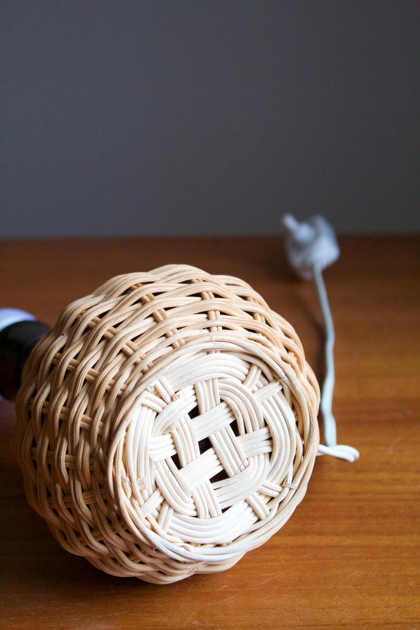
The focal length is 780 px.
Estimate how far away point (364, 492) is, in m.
0.508
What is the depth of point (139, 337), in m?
0.410
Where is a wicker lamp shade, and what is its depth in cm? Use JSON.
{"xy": [167, 424], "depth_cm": 40.5}
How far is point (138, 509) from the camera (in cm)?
39.7
